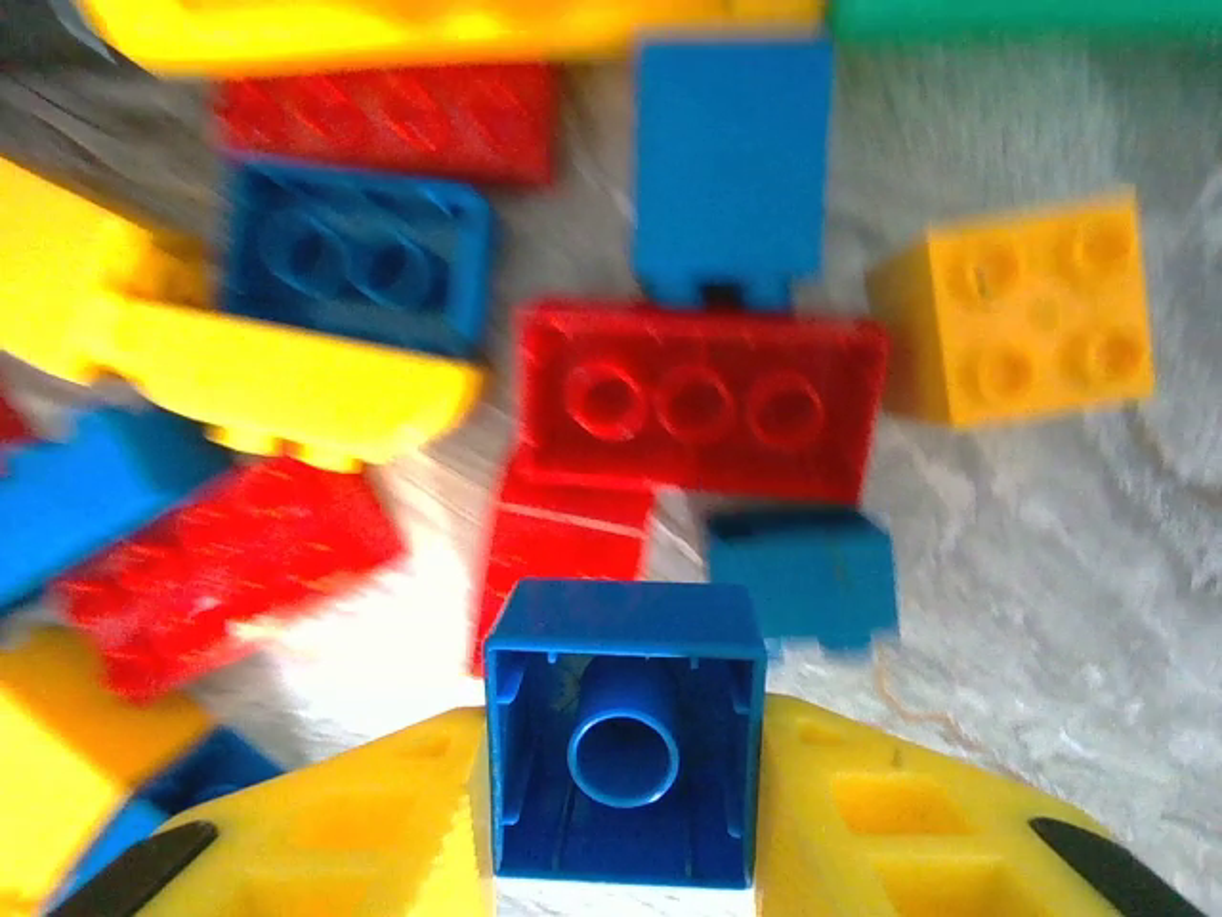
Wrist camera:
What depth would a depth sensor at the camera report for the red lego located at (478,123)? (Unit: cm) 13.5 cm
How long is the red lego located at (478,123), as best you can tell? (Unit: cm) 6.3 cm
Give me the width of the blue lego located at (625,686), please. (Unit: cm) 2.9 cm
